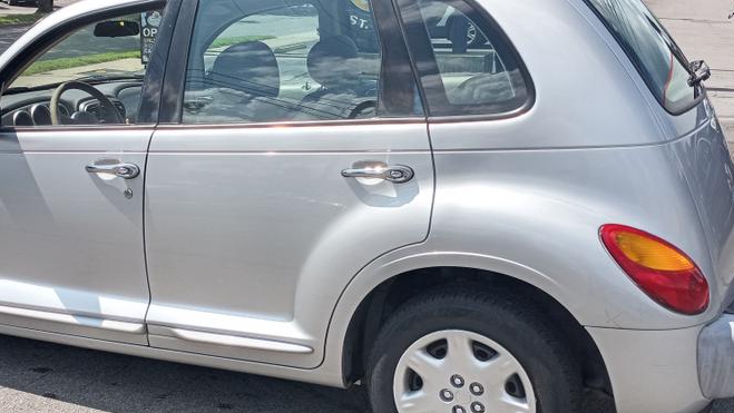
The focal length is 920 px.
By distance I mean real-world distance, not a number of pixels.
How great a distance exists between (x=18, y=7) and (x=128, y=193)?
40.2m

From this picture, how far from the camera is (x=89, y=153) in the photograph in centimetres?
376

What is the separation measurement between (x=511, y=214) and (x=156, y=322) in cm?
153

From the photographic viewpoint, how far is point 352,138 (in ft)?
10.9

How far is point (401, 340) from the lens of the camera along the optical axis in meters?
3.28

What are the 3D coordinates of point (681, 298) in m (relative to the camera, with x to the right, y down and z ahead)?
(1.00, 0.30, 3.02)

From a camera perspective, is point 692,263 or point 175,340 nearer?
point 692,263

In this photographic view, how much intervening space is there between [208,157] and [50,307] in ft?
3.42

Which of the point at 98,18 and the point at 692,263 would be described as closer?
the point at 692,263

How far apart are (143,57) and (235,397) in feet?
5.54

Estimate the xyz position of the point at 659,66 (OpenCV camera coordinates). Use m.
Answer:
(1.09, -0.52, 3.54)

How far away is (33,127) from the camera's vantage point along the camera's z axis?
393 cm

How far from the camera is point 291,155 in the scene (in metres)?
3.42

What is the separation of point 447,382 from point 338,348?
44 cm

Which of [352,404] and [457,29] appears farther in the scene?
[352,404]

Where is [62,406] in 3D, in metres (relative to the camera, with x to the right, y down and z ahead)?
(-1.33, 0.88, 3.96)

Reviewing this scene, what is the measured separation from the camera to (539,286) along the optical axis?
3.08 metres

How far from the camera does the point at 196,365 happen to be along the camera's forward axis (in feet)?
13.4

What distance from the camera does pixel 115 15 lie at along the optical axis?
12.8 feet

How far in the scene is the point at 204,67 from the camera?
3714 millimetres

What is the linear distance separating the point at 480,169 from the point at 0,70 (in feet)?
7.39
